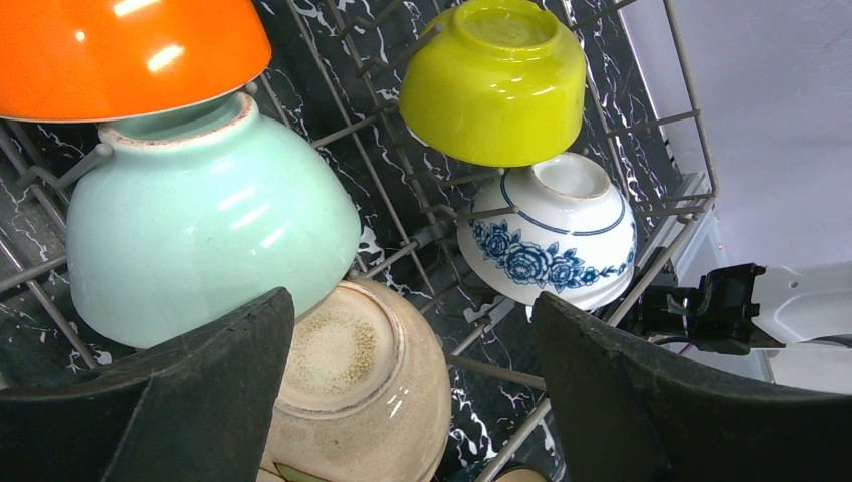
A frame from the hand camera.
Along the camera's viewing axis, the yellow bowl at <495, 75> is twenty-one centimetres out.
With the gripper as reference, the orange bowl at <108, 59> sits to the left.
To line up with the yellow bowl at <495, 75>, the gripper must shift right.
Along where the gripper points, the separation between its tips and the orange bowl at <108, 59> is five centimetres.
